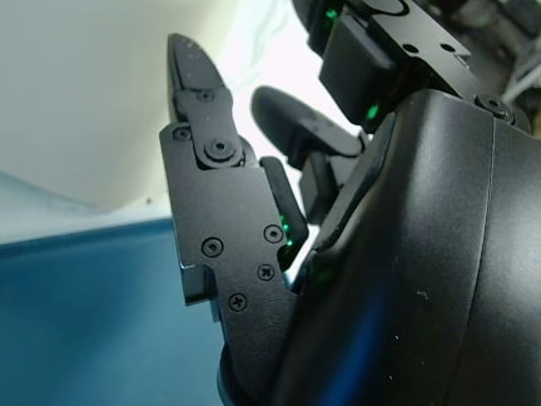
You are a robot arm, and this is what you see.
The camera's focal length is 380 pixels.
closer to viewer the blue tray @ 36,360 vs the cream toaster @ 49,33 ... The cream toaster
pixel 24,0 z distance from camera ... 143 mm
depth of pixel 122,258 ... 236 mm
pixel 45,214 range from camera ... 231 mm
viewer distance to pixel 26,130 ... 194 mm
farther object (pixel 345,83 | pixel 54,44) ... Pixel 54,44
